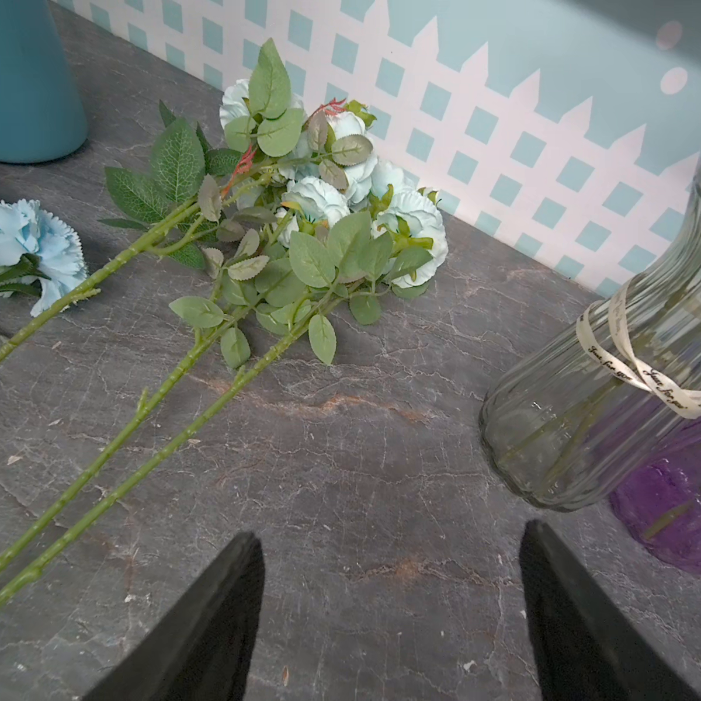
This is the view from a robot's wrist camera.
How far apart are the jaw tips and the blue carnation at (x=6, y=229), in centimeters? 29.8 centimetres
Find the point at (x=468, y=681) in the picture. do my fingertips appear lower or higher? higher
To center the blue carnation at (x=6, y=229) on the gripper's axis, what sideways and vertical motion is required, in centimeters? left 23.5 centimetres; up 3.7 centimetres
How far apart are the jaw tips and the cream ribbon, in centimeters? 19.0 centimetres
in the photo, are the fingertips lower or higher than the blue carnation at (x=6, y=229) lower
